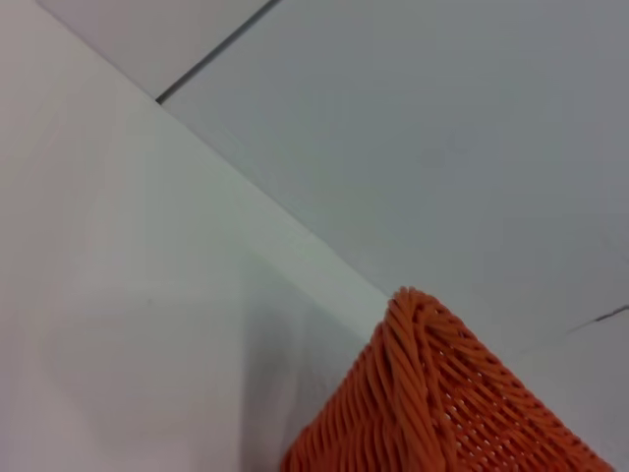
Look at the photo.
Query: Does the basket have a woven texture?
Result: Yes, it does.
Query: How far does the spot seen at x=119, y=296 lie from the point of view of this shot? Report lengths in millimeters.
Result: 252 mm.
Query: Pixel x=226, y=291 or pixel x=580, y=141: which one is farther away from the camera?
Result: Pixel x=580, y=141.
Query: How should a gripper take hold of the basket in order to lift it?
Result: Grasp it gently by the rim.
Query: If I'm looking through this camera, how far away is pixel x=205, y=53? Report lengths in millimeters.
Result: 326 mm.
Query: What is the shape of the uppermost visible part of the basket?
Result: It is a corner that comes to a rounded point.
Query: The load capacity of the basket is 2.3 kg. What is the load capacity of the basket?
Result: 2.3 kg
